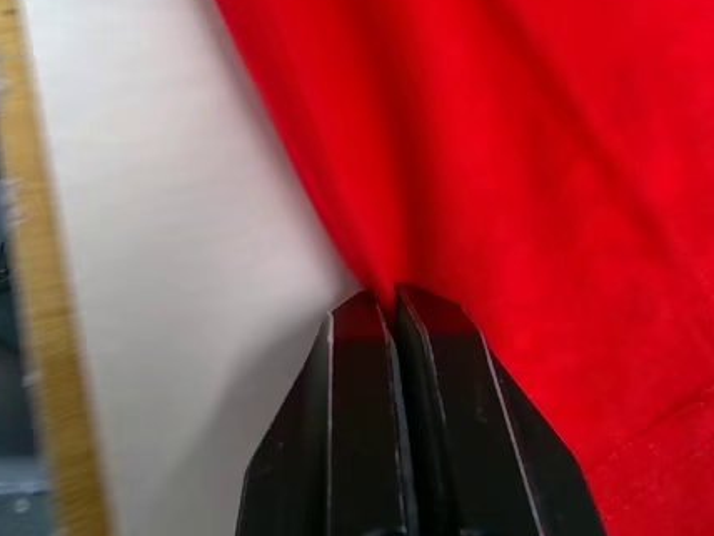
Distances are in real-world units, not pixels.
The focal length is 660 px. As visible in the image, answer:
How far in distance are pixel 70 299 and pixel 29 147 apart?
24 mm

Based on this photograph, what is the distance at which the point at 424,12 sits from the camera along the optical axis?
0.339ft

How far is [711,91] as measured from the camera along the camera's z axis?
0.117m

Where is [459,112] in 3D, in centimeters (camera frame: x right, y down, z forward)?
(1.6, -2.4, 10.2)

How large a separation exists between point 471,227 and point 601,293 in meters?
0.023

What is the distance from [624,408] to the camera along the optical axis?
98 mm

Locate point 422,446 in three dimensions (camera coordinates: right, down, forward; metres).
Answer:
(0.007, 0.018, 0.067)

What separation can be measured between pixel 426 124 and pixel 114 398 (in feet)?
0.196

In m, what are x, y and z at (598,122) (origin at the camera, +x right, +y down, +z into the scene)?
(0.040, -0.024, 0.108)

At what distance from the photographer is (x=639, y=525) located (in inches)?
3.76

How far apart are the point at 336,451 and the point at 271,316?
0.118 feet

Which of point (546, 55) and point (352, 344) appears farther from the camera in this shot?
point (546, 55)

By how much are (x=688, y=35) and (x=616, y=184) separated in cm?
3.8

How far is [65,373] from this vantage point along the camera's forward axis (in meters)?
0.087

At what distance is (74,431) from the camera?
0.085 m

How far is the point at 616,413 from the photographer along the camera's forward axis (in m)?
0.098

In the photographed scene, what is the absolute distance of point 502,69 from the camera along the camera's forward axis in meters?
0.106

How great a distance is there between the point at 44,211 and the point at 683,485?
0.329ft

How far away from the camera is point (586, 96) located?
0.109 meters

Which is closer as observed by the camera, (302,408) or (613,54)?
(302,408)
